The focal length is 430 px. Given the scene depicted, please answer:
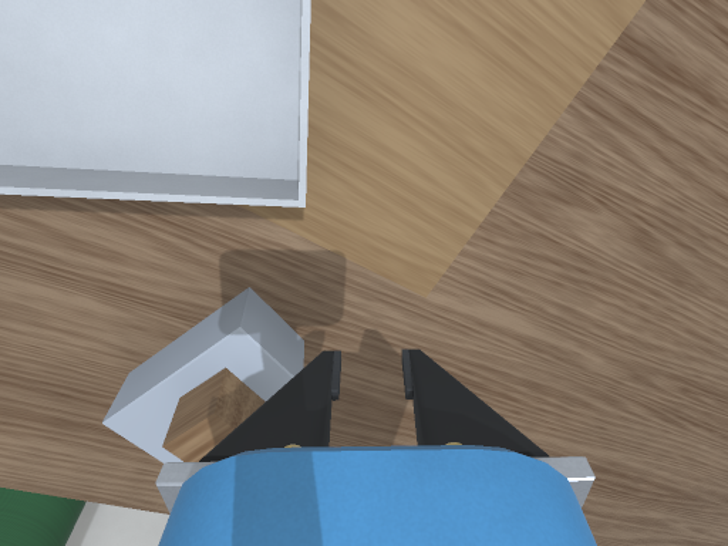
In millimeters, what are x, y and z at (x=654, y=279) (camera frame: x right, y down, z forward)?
(157, 3, 233)

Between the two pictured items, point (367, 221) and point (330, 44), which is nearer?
point (330, 44)

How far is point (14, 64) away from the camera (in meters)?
0.152

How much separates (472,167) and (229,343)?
0.424ft

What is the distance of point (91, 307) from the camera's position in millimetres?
202

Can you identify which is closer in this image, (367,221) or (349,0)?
(349,0)

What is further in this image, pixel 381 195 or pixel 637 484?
pixel 637 484

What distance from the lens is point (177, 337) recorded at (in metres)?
0.215

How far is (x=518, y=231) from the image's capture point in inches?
8.24

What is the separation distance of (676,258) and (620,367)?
7.3 centimetres

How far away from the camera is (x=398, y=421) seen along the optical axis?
10.22 inches

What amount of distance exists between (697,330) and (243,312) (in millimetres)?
257

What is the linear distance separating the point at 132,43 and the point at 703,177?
25.3 cm

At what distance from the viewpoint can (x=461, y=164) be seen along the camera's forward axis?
0.624 ft

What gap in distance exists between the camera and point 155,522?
427mm

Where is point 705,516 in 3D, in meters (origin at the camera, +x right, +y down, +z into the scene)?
(0.278, 0.198, 0.350)

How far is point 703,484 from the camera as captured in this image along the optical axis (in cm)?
32.8
